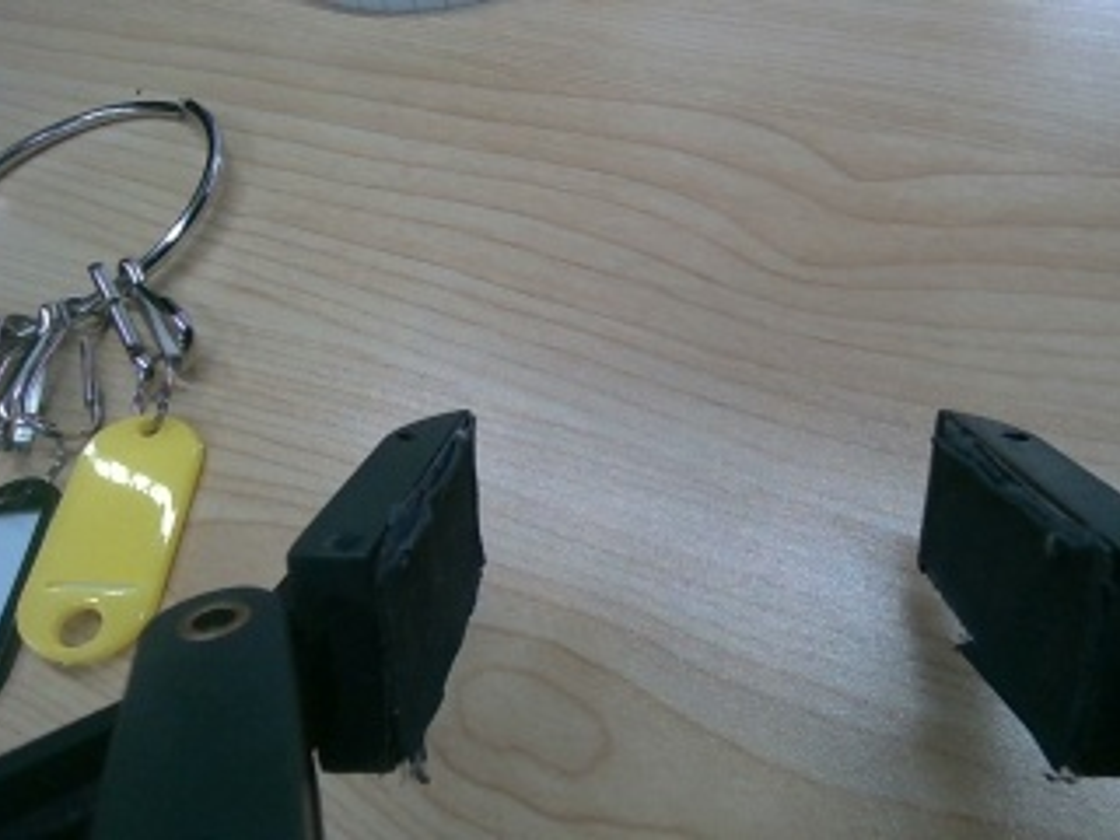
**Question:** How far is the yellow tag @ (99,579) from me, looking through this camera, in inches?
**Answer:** 5 inches.

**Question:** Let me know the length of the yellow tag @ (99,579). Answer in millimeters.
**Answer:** 46 millimeters.

